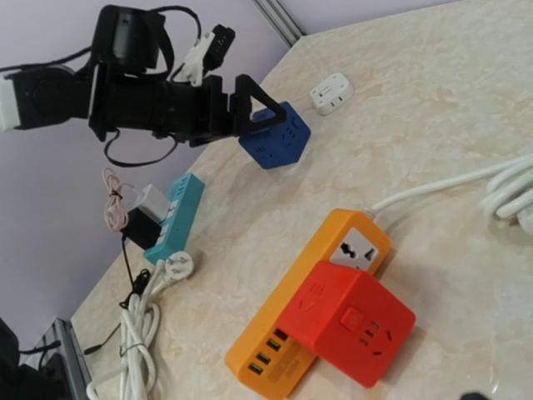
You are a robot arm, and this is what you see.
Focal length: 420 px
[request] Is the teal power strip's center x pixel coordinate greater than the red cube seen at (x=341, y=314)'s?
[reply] no
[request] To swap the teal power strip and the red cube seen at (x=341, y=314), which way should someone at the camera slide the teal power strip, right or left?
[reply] right
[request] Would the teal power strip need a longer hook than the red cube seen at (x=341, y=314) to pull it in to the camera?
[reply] yes
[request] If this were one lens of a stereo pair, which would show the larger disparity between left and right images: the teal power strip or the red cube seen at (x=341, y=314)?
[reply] the red cube
